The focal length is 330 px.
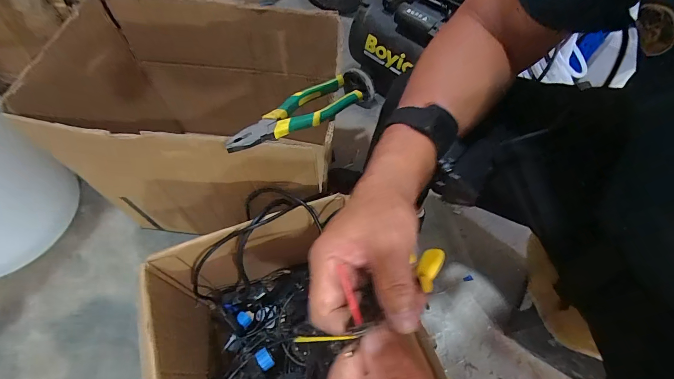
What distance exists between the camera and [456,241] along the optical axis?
2.565 feet

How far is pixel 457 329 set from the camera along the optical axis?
701mm

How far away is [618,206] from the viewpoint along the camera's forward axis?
346 millimetres

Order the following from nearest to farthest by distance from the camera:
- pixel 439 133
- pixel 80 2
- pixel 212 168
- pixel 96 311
pixel 439 133 → pixel 212 168 → pixel 80 2 → pixel 96 311

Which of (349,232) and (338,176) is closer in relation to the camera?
(349,232)

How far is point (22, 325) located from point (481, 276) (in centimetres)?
97.9

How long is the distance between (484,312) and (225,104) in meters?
0.767

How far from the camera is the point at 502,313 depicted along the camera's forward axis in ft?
2.354

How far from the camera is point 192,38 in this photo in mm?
655

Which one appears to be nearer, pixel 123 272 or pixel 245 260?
pixel 245 260

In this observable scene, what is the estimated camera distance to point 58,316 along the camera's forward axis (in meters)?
0.690

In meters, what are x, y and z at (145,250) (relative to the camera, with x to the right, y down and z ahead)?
(-0.443, 0.140, 0.761)

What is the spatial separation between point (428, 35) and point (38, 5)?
0.750 meters

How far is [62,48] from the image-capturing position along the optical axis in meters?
0.558

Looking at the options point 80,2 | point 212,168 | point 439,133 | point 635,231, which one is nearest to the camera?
point 439,133

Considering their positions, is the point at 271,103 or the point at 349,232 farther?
the point at 271,103

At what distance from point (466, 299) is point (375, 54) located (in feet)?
2.128

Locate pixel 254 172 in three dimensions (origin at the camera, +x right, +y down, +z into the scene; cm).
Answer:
(-12.9, -2.6, 51.2)

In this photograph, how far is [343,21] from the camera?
1154 mm

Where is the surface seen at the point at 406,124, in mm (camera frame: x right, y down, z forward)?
(61, -57, 286)

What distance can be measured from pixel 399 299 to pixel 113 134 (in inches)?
17.16

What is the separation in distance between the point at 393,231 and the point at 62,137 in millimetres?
488

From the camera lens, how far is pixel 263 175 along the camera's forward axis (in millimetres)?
517
